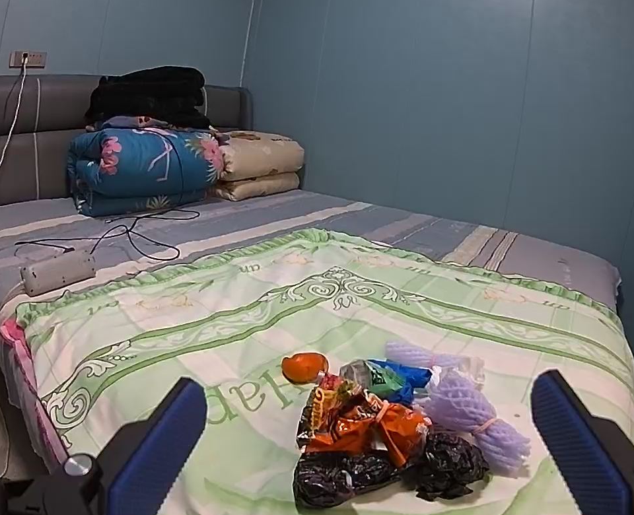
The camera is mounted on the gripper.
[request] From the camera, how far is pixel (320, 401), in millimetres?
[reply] Looks like 375 mm.
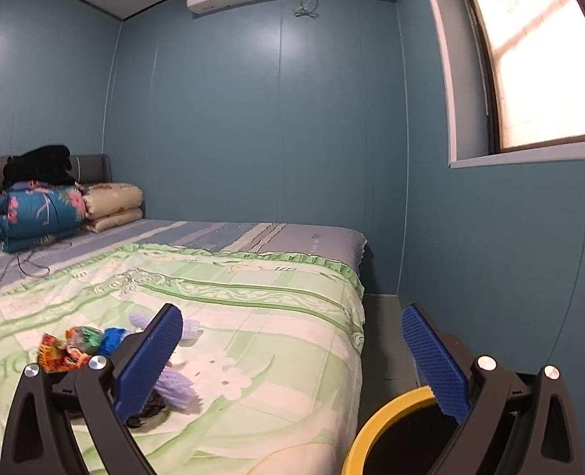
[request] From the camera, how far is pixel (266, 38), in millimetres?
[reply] Looks like 1615 mm.
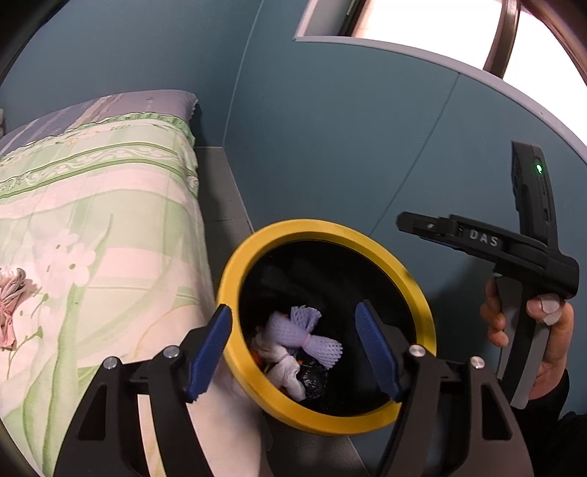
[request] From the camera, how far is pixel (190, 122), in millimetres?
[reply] Looks like 1326 mm.
